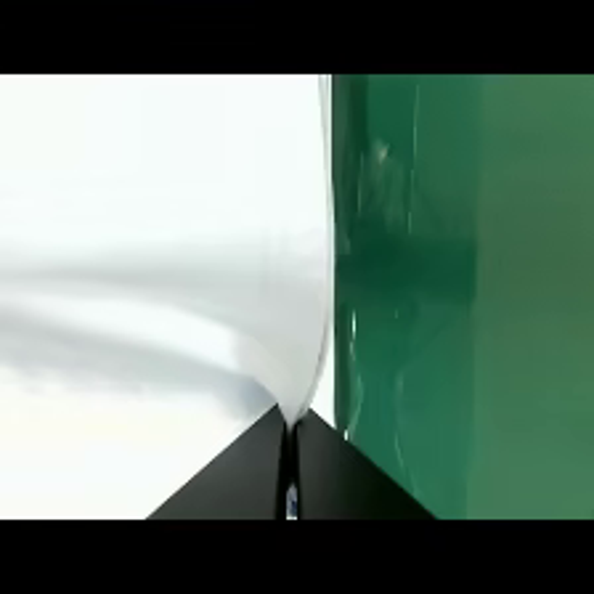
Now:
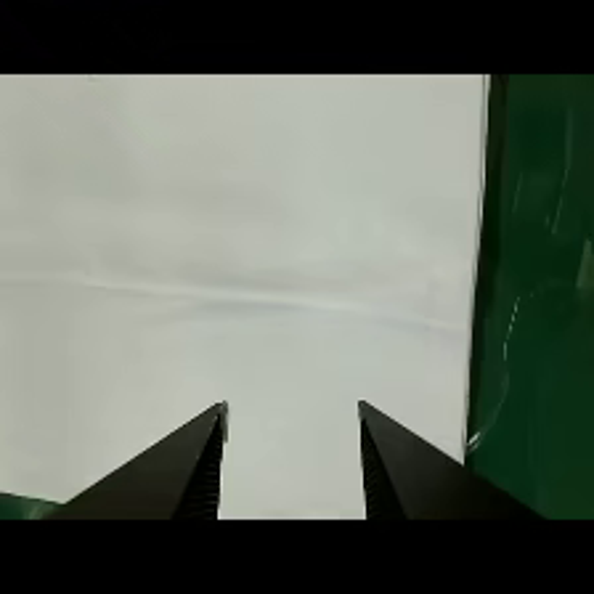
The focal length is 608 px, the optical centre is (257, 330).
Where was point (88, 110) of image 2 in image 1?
out of view
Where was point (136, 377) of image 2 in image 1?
out of view
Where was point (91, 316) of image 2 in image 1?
out of view
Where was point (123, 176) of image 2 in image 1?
out of view
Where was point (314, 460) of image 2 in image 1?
out of view
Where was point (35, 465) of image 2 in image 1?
out of view
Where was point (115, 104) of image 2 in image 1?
out of view
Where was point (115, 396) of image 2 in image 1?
out of view
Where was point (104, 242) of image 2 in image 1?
out of view
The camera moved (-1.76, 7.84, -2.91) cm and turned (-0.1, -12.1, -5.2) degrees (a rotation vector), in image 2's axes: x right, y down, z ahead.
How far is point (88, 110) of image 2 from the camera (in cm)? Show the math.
In image 1: out of view, so can't triangulate
Depth ≈ 35.1 cm
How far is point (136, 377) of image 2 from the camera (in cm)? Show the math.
In image 1: out of view, so can't triangulate
Depth ≈ 39.6 cm
